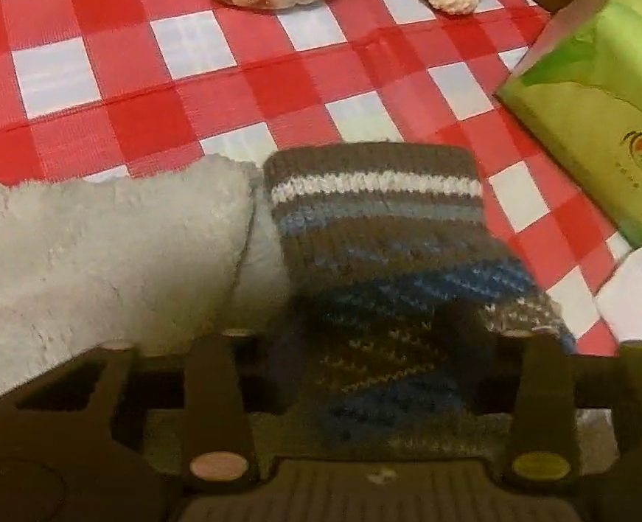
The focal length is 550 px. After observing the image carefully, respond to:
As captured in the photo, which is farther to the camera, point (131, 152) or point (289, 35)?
point (289, 35)

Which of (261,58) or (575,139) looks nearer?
(261,58)

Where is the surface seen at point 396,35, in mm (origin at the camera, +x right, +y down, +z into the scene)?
(33, -100, 230)

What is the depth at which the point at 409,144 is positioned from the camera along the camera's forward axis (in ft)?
0.618

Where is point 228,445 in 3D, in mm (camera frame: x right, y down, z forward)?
(-13, 25, 71)

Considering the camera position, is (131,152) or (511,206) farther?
(511,206)

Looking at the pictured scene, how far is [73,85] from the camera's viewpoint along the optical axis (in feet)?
0.552

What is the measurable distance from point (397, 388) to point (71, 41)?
158 mm

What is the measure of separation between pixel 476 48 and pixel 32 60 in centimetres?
20.1

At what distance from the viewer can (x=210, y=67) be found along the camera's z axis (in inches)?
7.59

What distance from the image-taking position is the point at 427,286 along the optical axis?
0.518 feet

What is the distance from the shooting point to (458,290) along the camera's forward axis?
0.159m

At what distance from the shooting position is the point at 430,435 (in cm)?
14.1

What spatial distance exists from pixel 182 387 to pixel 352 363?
0.063 metres

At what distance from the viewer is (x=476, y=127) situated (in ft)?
0.762

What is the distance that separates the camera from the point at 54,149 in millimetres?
161

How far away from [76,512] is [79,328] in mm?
83

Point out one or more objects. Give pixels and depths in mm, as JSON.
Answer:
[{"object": "checked tablecloth", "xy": [27, 19], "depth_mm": 165}, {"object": "knitted sock", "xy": [388, 240], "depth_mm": 164}, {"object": "pale fleecy cloth", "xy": [86, 240], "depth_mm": 151}]
